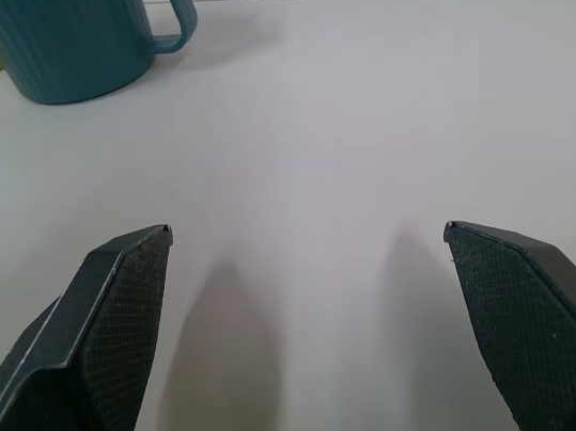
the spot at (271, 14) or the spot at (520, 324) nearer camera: the spot at (520, 324)
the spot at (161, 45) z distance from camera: 213mm
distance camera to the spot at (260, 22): 252mm
